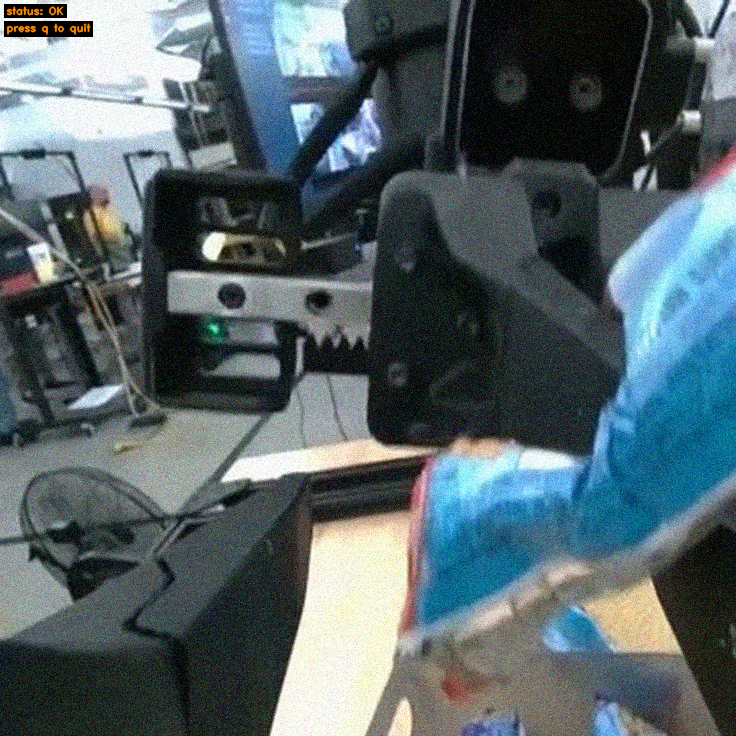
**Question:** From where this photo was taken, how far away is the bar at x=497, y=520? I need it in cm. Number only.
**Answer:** 8.6

